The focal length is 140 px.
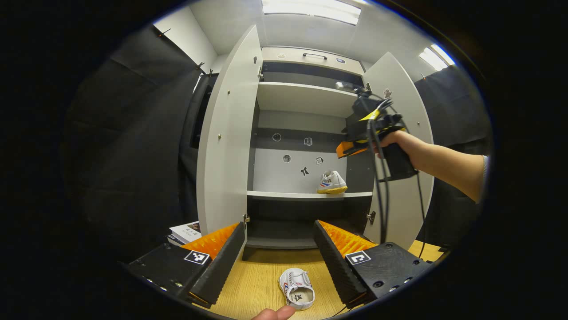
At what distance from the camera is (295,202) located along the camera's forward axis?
2.112ft

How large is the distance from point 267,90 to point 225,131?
36.6 cm

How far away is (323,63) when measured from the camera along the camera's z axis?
18.51 inches

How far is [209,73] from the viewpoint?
3.141 ft

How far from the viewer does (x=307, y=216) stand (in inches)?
25.43

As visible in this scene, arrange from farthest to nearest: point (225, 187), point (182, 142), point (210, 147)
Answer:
point (182, 142), point (225, 187), point (210, 147)

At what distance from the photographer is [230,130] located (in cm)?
26.5

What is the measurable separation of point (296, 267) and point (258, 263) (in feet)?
0.456

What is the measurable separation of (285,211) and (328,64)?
2.654 ft

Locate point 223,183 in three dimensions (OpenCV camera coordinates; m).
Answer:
(-0.109, 0.045, 0.241)

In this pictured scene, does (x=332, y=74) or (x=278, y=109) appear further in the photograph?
(x=278, y=109)

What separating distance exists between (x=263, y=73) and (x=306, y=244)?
0.831 meters

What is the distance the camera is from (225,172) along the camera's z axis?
0.823 ft

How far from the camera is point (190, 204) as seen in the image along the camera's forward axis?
2.631 ft

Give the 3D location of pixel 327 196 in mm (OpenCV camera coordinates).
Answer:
(131, 115, 397)

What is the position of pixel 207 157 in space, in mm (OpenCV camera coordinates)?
(-106, -7, 178)

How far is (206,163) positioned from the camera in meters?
0.176

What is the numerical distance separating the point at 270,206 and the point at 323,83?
2.437ft

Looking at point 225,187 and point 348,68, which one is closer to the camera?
point 225,187

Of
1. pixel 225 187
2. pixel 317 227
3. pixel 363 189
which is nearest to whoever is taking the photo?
pixel 317 227

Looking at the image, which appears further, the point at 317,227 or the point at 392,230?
the point at 392,230

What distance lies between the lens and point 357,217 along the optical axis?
0.487 m

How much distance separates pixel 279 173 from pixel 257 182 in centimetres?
12.0
